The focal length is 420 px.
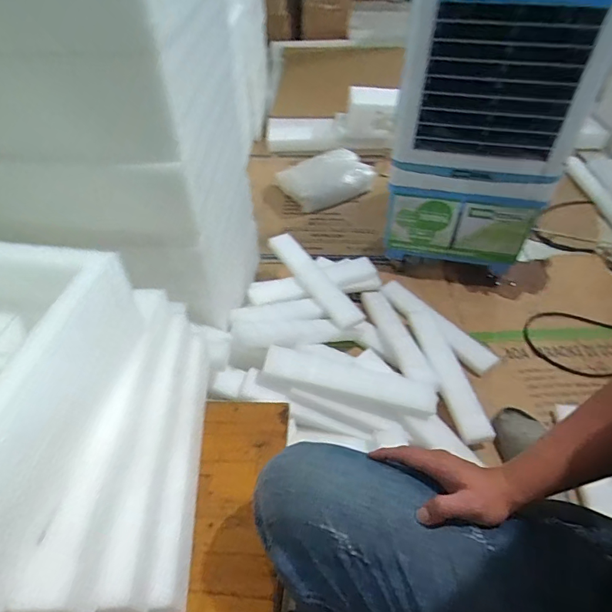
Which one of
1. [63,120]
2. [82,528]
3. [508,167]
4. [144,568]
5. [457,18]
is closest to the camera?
[82,528]

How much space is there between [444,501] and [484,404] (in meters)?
0.773

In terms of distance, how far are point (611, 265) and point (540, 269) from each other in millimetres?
302

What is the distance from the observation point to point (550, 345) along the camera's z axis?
128.9 cm

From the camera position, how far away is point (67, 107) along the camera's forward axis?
0.669 meters

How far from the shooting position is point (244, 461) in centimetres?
68.8

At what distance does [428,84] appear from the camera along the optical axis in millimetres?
1062

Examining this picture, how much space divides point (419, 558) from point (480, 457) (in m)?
0.688

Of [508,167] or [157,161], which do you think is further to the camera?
[508,167]

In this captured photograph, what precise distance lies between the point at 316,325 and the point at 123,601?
0.785 m

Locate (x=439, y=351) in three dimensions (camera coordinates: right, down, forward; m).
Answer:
(0.390, 0.133, 1.235)

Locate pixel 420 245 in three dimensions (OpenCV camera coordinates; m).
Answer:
(0.386, -0.204, 1.417)

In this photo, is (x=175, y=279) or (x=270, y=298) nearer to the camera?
(x=175, y=279)

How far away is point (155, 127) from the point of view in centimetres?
66.8

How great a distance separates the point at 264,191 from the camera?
1.887 meters

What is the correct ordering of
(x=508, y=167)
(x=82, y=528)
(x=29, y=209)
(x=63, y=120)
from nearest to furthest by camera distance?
1. (x=82, y=528)
2. (x=63, y=120)
3. (x=29, y=209)
4. (x=508, y=167)

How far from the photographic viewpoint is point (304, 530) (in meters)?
0.462

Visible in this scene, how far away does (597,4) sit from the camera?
90.4 cm

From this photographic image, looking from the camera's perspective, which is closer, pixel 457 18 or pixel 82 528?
pixel 82 528

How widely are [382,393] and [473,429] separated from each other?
270 millimetres

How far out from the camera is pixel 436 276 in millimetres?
1470

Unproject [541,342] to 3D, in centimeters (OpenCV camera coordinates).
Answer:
(72.7, 11.2, 130.2)

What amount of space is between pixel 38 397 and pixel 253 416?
1.200ft
